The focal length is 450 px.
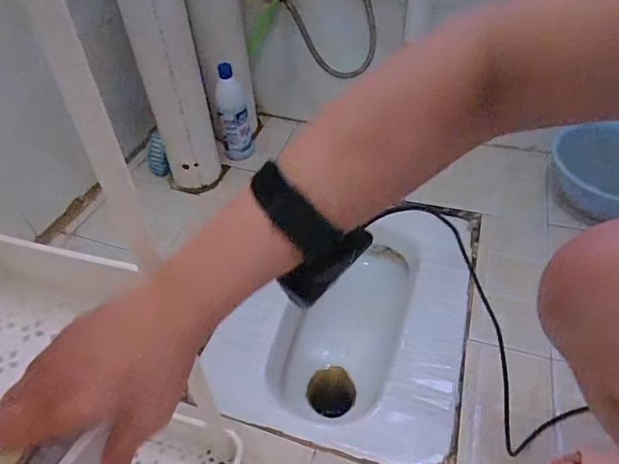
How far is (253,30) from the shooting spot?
98.0 cm

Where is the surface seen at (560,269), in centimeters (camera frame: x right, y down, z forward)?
(19.3, 2.9, 34.5)

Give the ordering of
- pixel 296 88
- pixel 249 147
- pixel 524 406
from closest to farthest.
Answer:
pixel 524 406 → pixel 249 147 → pixel 296 88

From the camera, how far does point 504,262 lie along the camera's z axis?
0.80 metres

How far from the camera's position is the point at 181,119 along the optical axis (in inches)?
34.08

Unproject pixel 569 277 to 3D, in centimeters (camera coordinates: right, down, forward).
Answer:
(19.8, 3.5, 34.2)

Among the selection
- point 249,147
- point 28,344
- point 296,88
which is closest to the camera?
point 28,344

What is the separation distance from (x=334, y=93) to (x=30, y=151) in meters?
0.70

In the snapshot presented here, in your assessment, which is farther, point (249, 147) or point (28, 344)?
point (249, 147)

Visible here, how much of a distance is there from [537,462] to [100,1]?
3.109ft

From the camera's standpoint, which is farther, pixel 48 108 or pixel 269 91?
pixel 269 91

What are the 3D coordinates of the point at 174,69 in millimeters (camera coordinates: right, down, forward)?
(-242, -290, 801)

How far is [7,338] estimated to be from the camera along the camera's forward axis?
1.189ft

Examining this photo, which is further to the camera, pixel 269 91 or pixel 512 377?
pixel 269 91

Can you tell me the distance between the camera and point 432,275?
0.80 metres

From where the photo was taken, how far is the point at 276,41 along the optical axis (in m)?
0.99

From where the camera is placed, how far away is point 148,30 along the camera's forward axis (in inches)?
29.59

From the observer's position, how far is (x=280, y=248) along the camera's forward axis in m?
0.25

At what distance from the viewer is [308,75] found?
108.2cm

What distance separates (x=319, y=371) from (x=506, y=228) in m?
0.45

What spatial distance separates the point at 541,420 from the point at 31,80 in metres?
1.04

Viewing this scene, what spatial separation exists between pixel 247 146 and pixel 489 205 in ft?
1.76

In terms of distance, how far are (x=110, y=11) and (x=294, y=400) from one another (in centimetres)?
74.3
